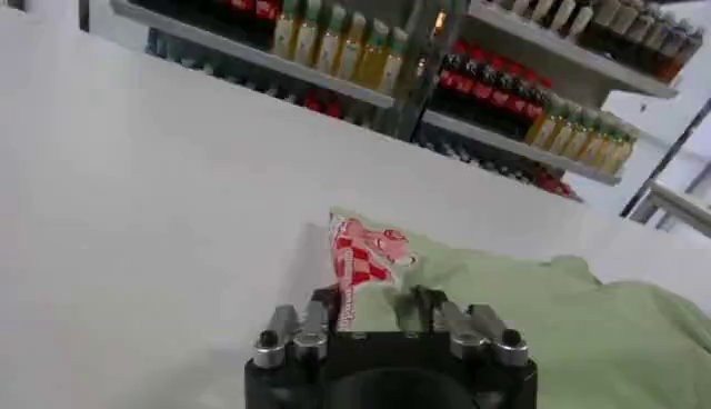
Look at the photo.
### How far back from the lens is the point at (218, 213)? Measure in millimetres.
It's 264 mm away.

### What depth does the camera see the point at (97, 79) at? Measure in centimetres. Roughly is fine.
Roughly 38 cm.

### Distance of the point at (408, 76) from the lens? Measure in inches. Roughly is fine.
That's 47 in.

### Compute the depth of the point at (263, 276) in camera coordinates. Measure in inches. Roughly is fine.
Maybe 9 in.

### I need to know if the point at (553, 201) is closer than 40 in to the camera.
yes

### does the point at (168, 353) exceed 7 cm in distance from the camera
yes

